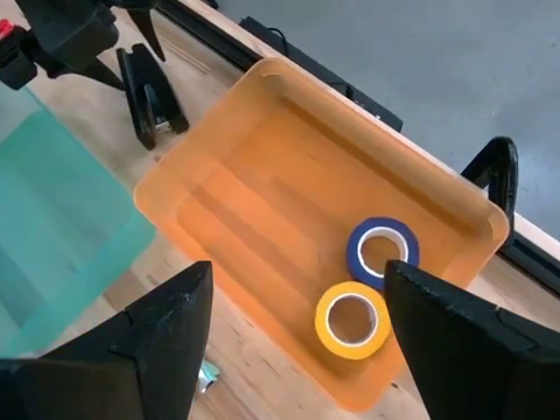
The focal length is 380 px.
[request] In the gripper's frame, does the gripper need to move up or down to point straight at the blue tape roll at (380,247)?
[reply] down
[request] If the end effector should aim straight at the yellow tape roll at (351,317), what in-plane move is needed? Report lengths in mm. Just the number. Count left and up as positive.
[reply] -63, -150
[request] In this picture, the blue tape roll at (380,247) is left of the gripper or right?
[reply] right
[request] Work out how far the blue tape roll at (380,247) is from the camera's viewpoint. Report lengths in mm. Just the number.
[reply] 349
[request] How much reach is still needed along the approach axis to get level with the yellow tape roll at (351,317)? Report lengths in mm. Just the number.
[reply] 183
